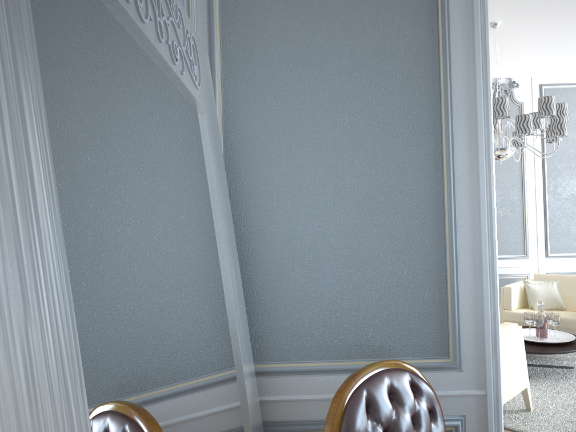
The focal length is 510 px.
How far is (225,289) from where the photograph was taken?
1368mm

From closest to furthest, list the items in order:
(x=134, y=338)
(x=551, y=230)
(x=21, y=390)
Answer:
(x=21, y=390), (x=134, y=338), (x=551, y=230)

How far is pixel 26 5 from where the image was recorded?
405 mm

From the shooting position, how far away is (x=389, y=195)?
172 centimetres

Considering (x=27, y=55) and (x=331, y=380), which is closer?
(x=27, y=55)

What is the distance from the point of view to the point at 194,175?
3.75 feet

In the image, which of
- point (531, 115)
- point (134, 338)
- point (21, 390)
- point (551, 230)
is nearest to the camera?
point (21, 390)

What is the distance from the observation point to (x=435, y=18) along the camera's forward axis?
1715 millimetres

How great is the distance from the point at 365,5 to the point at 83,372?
5.23 ft

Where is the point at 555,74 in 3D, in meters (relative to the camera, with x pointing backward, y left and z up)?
(-5.35, -2.83, 1.50)

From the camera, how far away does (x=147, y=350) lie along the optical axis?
0.62m

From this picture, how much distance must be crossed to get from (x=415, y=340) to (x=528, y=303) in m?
3.62

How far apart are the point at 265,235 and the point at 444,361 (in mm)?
736

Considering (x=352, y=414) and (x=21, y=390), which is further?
(x=352, y=414)

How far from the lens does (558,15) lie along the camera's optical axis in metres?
3.87

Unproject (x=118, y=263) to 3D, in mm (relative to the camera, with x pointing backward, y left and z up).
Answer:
(-567, 189, -53)

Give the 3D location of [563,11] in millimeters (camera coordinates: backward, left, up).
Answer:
(-3789, -2069, 1536)

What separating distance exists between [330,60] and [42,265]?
1.49m

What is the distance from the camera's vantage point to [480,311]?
1717 mm

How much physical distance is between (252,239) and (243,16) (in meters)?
0.76

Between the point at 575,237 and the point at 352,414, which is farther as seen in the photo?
the point at 575,237

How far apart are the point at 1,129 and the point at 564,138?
5.96 metres

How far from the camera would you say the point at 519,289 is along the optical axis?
4.82m
